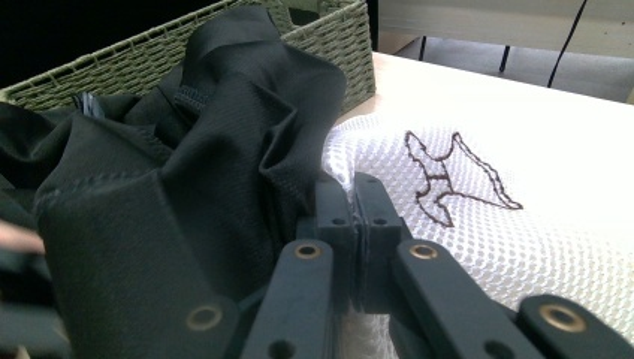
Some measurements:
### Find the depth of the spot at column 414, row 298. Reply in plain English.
Seen from the camera, the spot at column 414, row 298 lies at a depth of 0.06 meters.

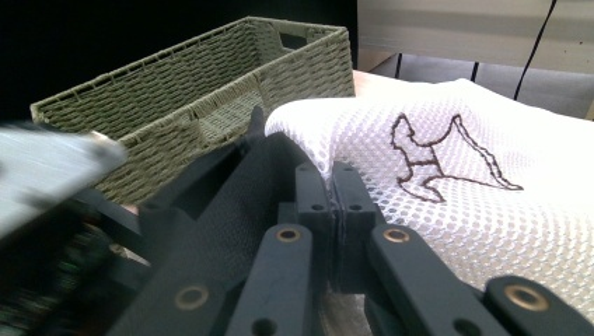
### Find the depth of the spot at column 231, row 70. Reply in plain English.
Seen from the camera, the spot at column 231, row 70 lies at a depth of 0.59 meters.

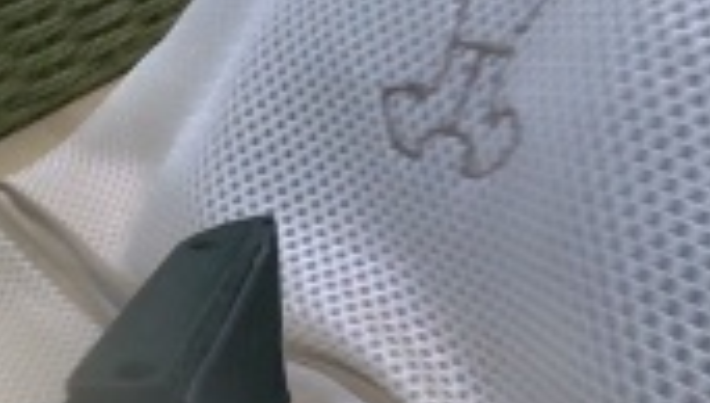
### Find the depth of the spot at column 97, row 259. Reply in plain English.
Seen from the camera, the spot at column 97, row 259 lies at a depth of 0.29 meters.

